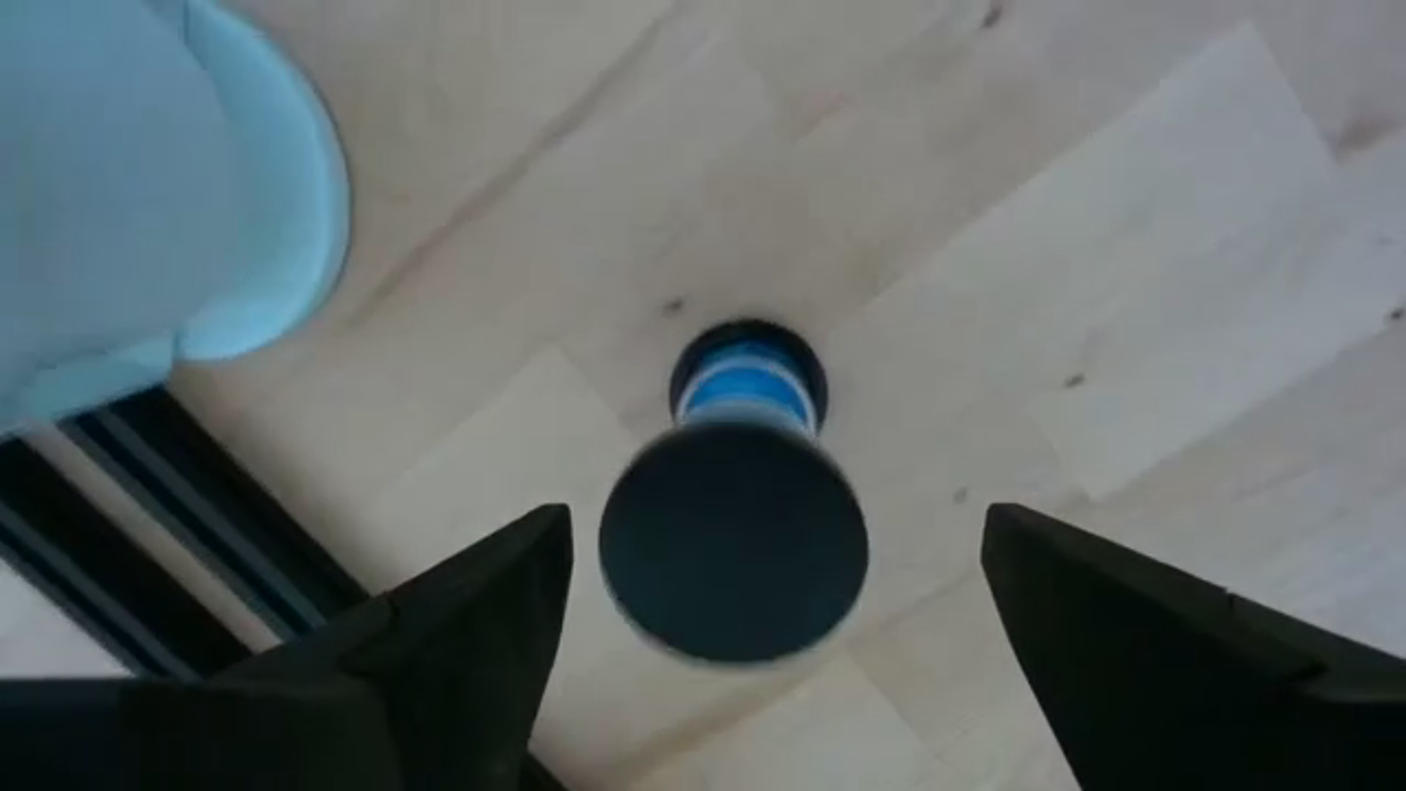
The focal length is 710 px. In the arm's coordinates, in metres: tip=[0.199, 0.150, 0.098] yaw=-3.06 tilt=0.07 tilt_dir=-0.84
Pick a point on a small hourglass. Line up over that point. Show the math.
Small hourglass: at (737, 539)
Going straight down, the gripper lands at: (773, 512)
Error right in the image ≈ -0.006 m
Error up in the image ≈ -0.004 m
Image right, in the arm's axes = (cos(yaw), sin(yaw)) = (cos(-3.06), sin(-3.06)) = (-0.997, -0.082)
Image up, in the arm's axes = (-sin(yaw), cos(yaw)) = (0.082, -0.997)
Move = error right × image right + error up × image up = -0.006 × (-0.997, -0.082) + (-0.004) × (0.082, -0.997) = (0.006, 0.004) m
Goal = tip + move = (0.199, 0.150) + (0.006, 0.004) = (0.205, 0.154) m
Distance to move = √(0.006² + 0.004²) = 0.007 m
Lined up already (within 0.02 m)? 0.007 < 0.02, so yes
